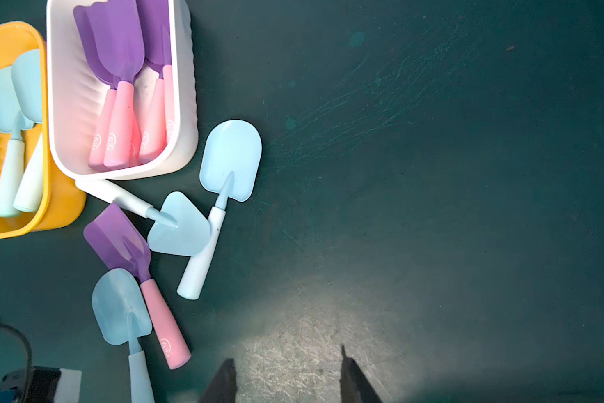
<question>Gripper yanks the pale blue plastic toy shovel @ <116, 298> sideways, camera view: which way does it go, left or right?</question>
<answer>Right</answer>
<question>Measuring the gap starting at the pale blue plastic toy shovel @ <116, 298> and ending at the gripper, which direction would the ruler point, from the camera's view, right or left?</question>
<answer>Right</answer>
